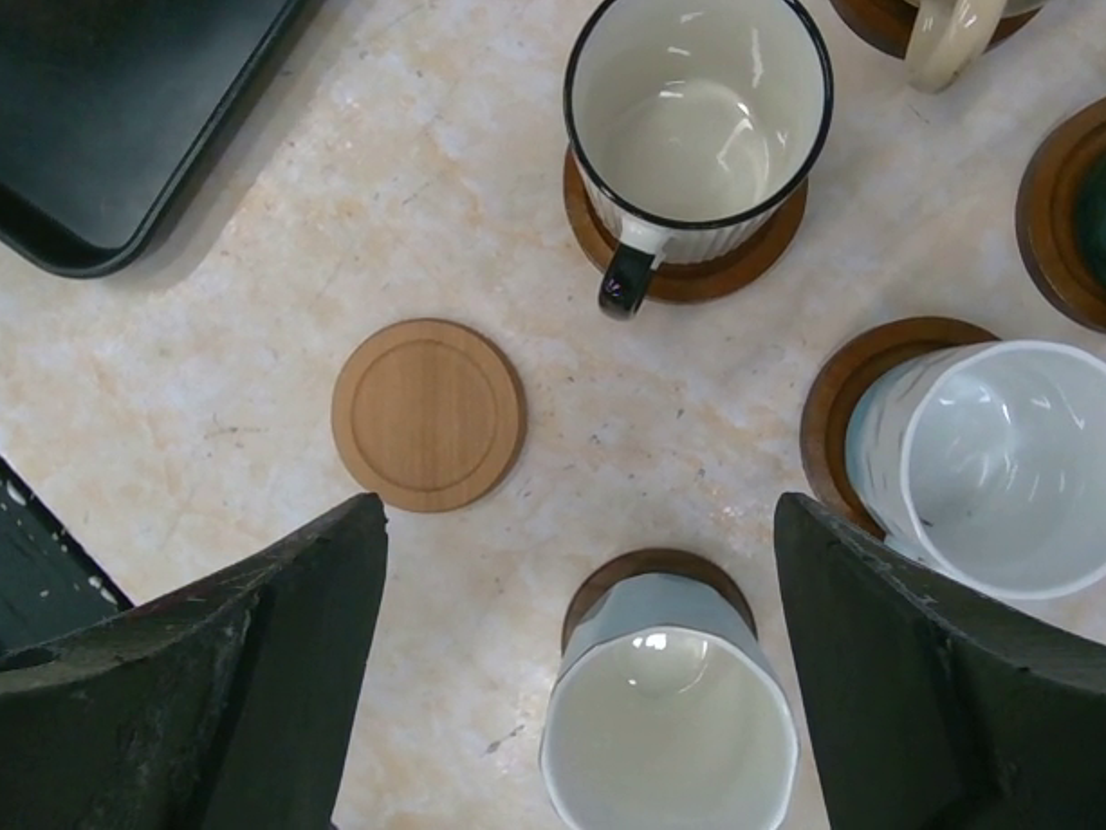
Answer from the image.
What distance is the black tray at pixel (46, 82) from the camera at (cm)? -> 37.1 cm
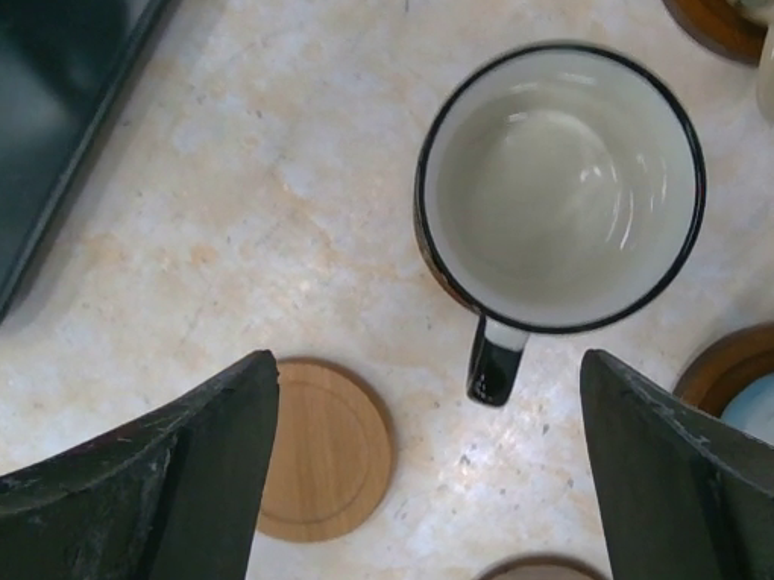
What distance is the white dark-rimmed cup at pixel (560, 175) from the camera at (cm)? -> 29.7 cm
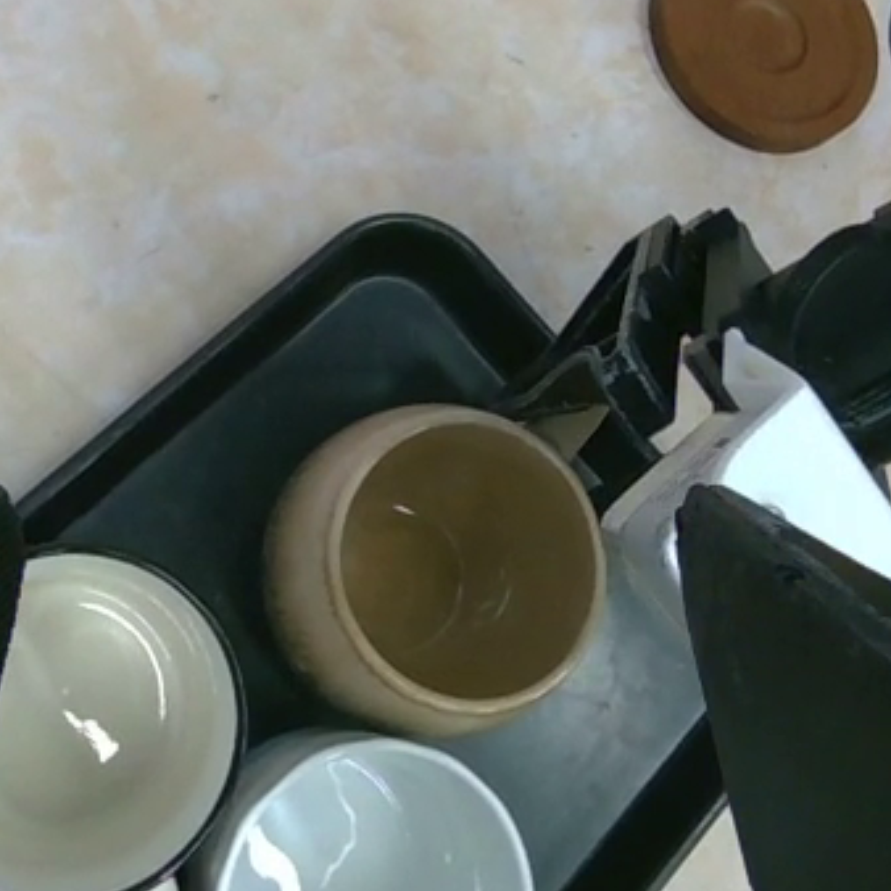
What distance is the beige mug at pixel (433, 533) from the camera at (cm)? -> 39.1 cm
